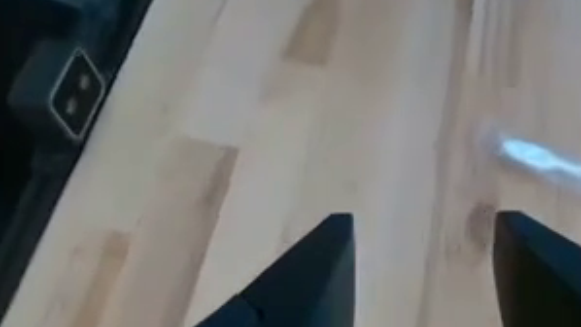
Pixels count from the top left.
Give the depth of pixel (x=100, y=320) relative to the camera. I need it in mm. Number only.
362
What depth does the camera see pixel (x=372, y=185) at, in mm? Number only.
389
Tell me if pixel (x=412, y=166) is nearer to the camera than 680 millimeters. Return a boolean.
True
If I'm looking through this camera, how far away is pixel (x=224, y=289), in mm? Number only.
366
What depth would a depth sensor at the camera report for pixel (x=197, y=318), in mm? Number only.
360
Estimate the real-world distance between pixel (x=412, y=166) and pixel (x=197, y=318). I need it in mm. Number only.
156
what's the real distance pixel (x=372, y=185) to pixel (x=271, y=94)
I need it in mm. Number only.
93
